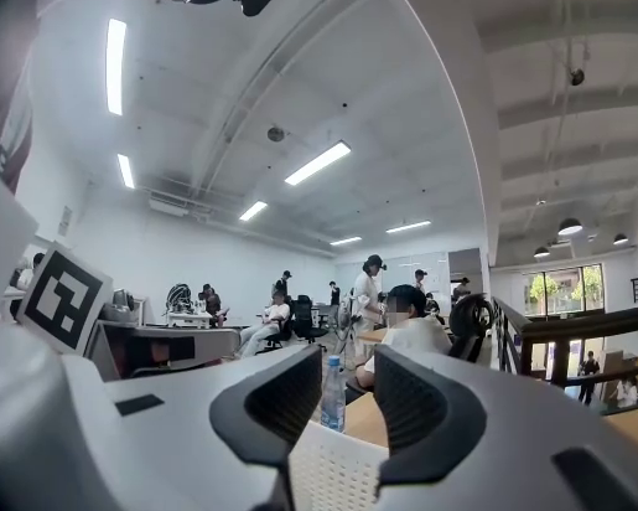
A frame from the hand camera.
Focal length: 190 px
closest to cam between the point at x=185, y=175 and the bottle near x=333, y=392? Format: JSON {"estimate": "bottle near x=333, y=392"}
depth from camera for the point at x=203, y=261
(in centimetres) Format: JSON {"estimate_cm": 478}
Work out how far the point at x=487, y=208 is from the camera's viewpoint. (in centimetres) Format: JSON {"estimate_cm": 165}
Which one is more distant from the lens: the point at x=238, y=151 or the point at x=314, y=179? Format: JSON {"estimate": "point at x=314, y=179"}
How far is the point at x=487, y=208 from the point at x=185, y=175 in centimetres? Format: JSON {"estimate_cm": 563}
